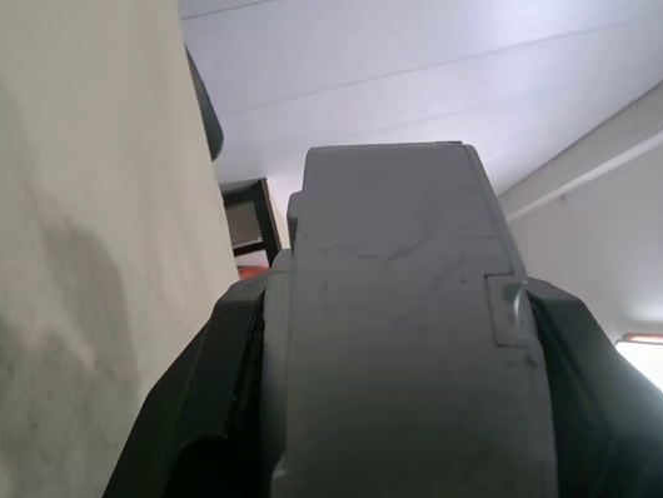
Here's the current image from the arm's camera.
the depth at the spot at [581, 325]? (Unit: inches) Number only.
2.8

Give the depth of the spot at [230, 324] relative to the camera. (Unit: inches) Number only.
2.9

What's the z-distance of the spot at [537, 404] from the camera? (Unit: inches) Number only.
2.5

